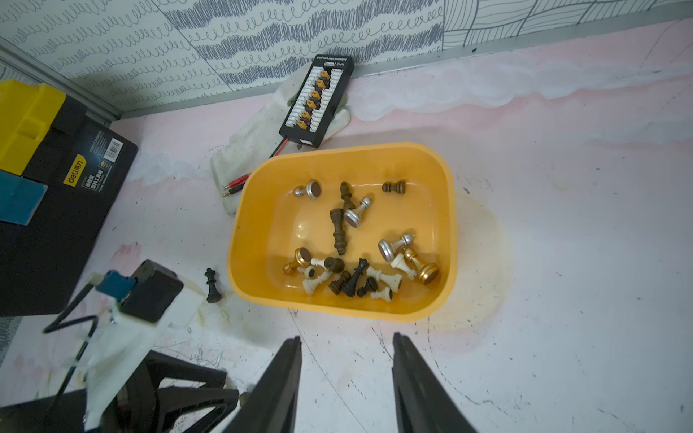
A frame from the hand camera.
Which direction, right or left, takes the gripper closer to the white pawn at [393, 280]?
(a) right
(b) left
(a) right
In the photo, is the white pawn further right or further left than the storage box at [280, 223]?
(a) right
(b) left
(a) right
